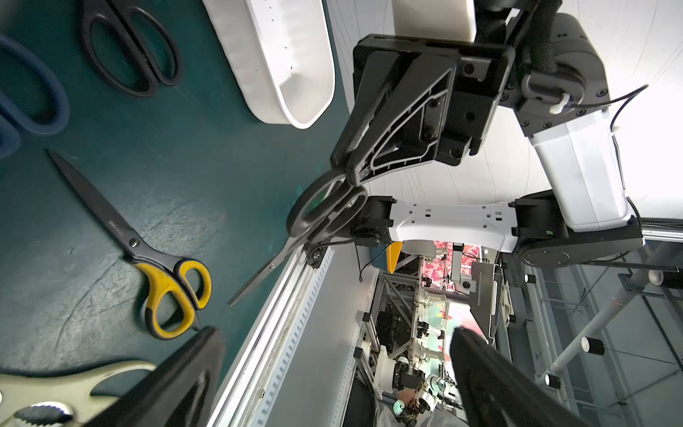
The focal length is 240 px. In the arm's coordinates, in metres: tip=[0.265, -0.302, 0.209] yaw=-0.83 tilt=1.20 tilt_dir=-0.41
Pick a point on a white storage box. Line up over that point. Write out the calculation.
White storage box: at (274, 37)
Spot straight below the gripper: (86, 272)
Error right in the image ≈ 0.205 m
Error up in the image ≈ 0.253 m
Image right, in the arm's axes = (cos(yaw), sin(yaw)) = (cos(-0.83), sin(-0.83)) = (0.675, -0.738)
Image up, in the arm's axes = (-sin(yaw), cos(yaw)) = (0.738, 0.675)
Move = error right × image right + error up × image up = 0.205 × (0.675, -0.738) + 0.253 × (0.738, 0.675) = (0.325, 0.019) m
New position = tip + move = (0.265, -0.302) + (0.325, 0.019) = (0.590, -0.283) m
Distance to move = √(0.325² + 0.019²) = 0.326 m
Lined up already (within 0.02 m)? 0.326 ≥ 0.02, so no
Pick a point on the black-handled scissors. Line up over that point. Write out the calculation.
Black-handled scissors: at (323, 224)
Spot straight below the gripper: (86, 272)
Error right in the image ≈ 0.051 m
Error up in the image ≈ 0.035 m
Image right, in the arm's axes = (cos(yaw), sin(yaw)) = (cos(-0.83), sin(-0.83)) = (0.675, -0.738)
Image up, in the arm's axes = (-sin(yaw), cos(yaw)) = (0.738, 0.675)
Move = error right × image right + error up × image up = 0.051 × (0.675, -0.738) + 0.035 × (0.738, 0.675) = (0.060, -0.014) m
New position = tip + move = (0.265, -0.302) + (0.060, -0.014) = (0.325, -0.316) m
Distance to move = √(0.060² + (-0.014)²) = 0.062 m
Lined up already (within 0.02 m)? 0.062 ≥ 0.02, so no
